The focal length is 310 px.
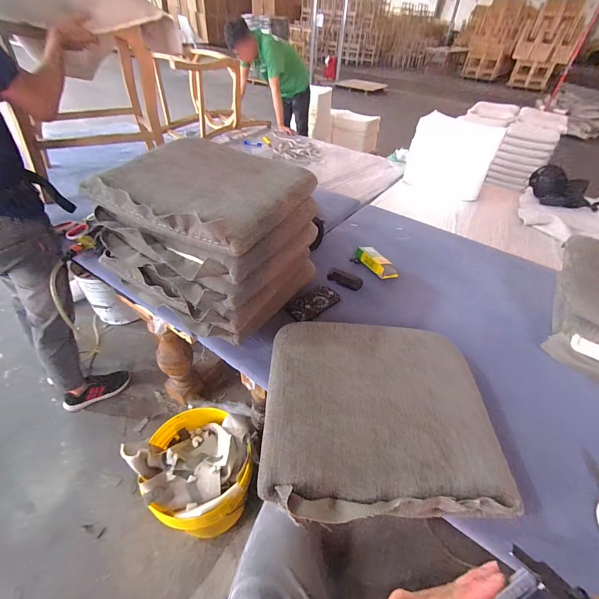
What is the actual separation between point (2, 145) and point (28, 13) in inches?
16.95

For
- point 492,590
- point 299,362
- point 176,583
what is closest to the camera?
point 492,590

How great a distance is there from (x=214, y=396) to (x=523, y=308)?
4.135ft

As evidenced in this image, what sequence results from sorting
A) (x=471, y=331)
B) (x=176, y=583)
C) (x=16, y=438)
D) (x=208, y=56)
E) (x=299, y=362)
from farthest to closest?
(x=208, y=56)
(x=16, y=438)
(x=176, y=583)
(x=471, y=331)
(x=299, y=362)

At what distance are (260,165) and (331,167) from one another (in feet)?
4.633

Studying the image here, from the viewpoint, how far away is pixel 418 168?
1883 millimetres

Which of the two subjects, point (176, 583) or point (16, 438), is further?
point (16, 438)

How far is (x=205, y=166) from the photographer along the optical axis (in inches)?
29.76

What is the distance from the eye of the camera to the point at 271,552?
54.5 cm

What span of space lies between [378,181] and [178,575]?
2063mm

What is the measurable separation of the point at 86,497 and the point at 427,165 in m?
2.299

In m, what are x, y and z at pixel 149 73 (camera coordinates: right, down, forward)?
(-0.553, -0.835, 1.133)

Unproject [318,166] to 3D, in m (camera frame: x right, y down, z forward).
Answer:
(0.128, -0.896, 2.067)

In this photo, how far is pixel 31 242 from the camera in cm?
86.9

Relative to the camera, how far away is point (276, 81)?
7.958 feet

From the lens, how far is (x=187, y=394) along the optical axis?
1.389m

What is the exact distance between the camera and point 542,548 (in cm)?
50.3

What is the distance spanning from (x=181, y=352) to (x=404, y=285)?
87.5 cm

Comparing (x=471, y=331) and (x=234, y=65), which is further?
(x=234, y=65)

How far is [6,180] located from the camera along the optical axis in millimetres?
836

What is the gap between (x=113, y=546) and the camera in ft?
3.349

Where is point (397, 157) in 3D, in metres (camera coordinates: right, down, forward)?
(0.711, -1.033, 2.231)

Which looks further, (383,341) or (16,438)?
(16,438)
